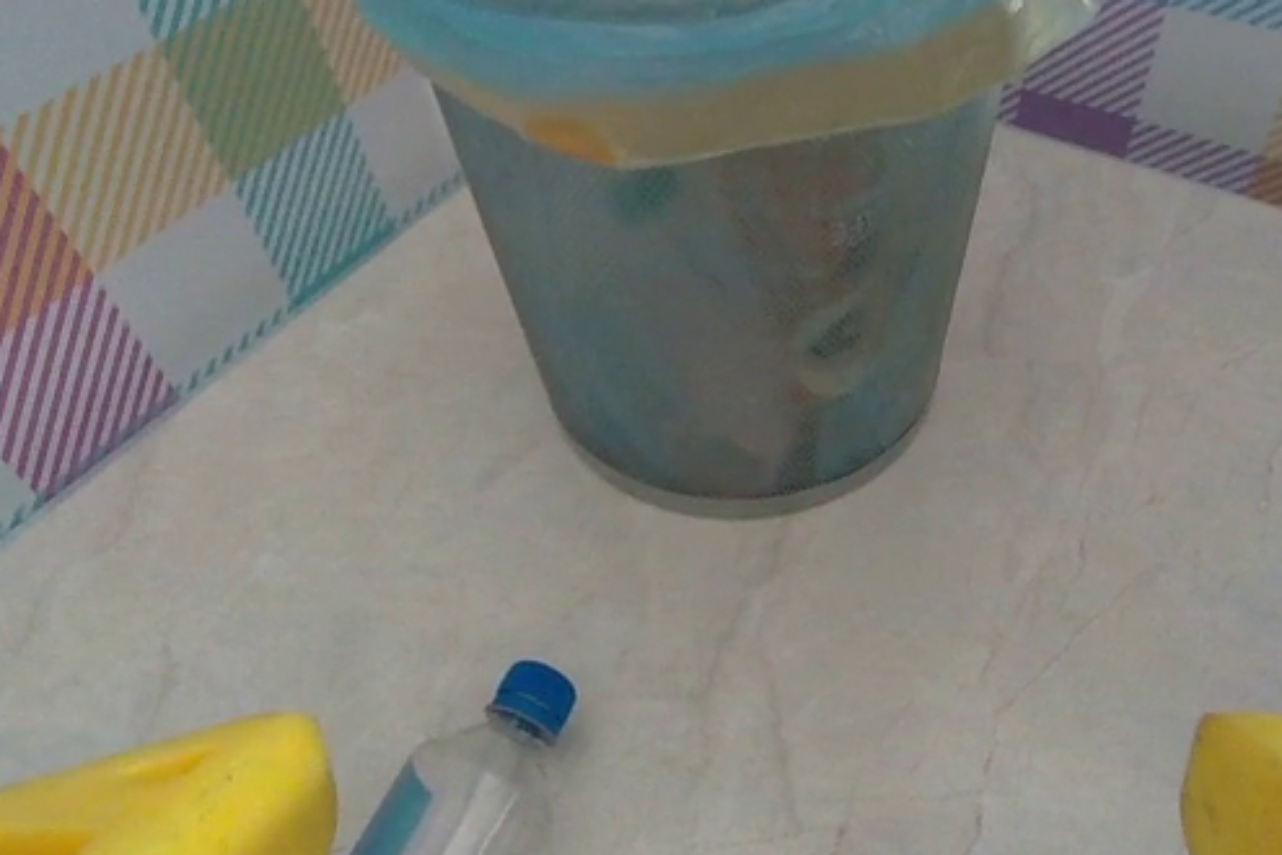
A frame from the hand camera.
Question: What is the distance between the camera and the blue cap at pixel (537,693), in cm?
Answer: About 40.3 cm

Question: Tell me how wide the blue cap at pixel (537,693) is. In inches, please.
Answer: About 1.2 in

